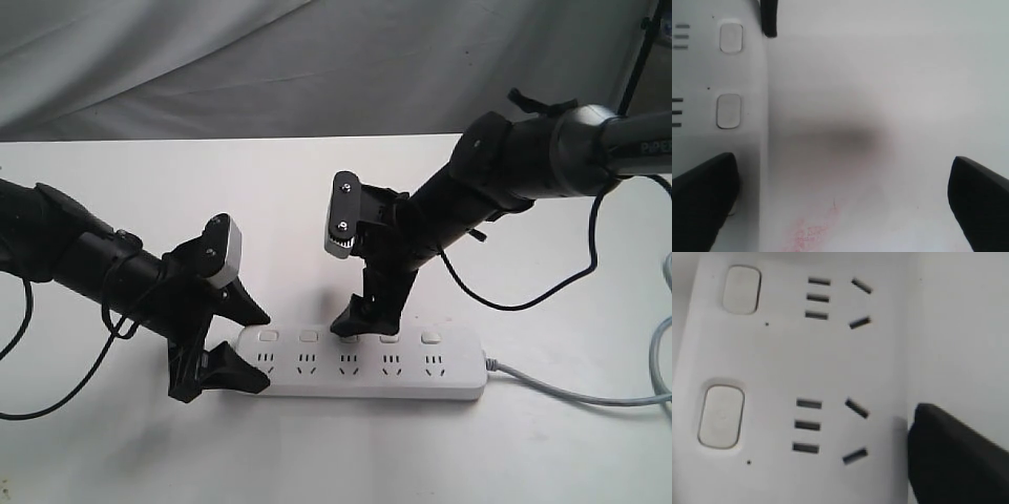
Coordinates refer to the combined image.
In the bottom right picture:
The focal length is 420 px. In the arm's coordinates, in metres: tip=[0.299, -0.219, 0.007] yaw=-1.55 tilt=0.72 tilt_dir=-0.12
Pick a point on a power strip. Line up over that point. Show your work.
Power strip: pixel (791, 361)
Spot straight below the gripper: (787, 454)
Offset right in the image ≈ 0.000 m
Offset up in the image ≈ 0.024 m
Image right, in the arm's axes = (cos(yaw), sin(yaw)) = (cos(-1.55), sin(-1.55)) = (0.021, -1.000)
Image up, in the arm's axes = (-sin(yaw), cos(yaw)) = (1.000, 0.021)
Move = offset right × image right + offset up × image up = 0.000 × (0.021, -1.000) + 0.024 × (1.000, 0.021) = (0.024, 0.001) m
Target = tip + move = (0.299, -0.219) + (0.024, 0.001) = (0.323, -0.218) m
Distance to move = √(0.024² + 0.001²) = 0.024 m
Lined up before the move (within 0.02 m)? 0.024 ≥ 0.02, so no
